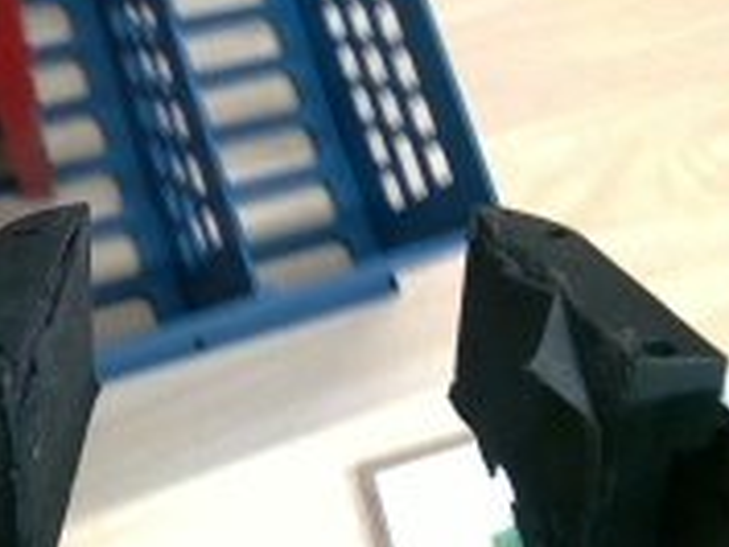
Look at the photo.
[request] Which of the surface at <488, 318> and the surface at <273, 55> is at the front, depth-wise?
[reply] the surface at <488, 318>
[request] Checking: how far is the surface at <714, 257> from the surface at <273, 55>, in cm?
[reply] about 21.8 centimeters
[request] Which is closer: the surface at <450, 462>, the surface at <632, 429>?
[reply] the surface at <632, 429>
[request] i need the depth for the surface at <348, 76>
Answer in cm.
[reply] about 34.7 centimeters
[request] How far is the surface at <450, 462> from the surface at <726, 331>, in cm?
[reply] about 14.7 centimeters
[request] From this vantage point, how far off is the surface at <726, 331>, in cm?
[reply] about 42.7 centimeters
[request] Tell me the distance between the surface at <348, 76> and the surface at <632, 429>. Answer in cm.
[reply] about 28.5 centimeters
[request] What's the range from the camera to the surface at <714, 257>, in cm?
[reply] about 43.2 centimeters
